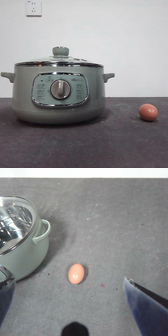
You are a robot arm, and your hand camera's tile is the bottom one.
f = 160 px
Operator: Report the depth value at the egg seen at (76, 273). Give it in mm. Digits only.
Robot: 410
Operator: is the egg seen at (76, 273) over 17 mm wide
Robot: yes
